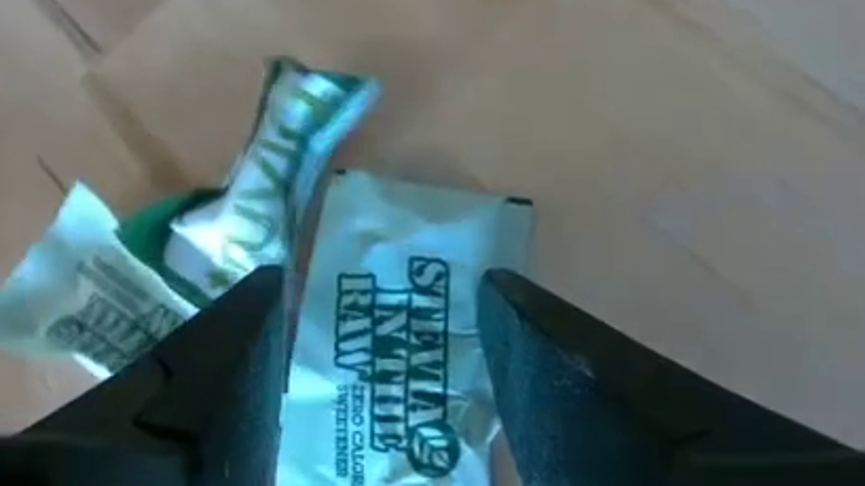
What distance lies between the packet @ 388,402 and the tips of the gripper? 1.5 cm
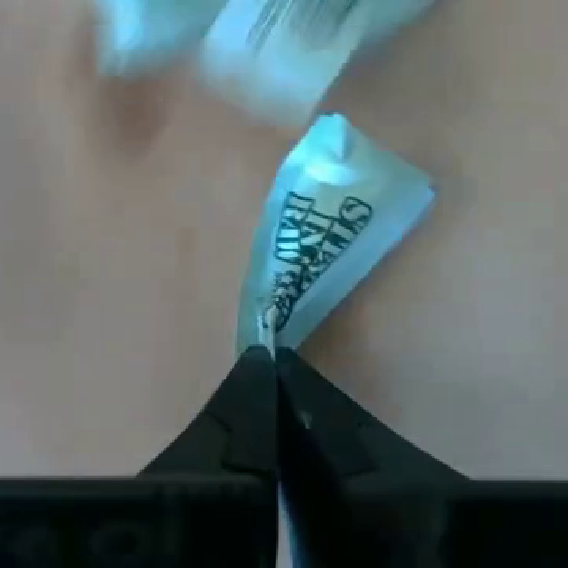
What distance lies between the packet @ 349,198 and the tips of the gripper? 4.1 cm
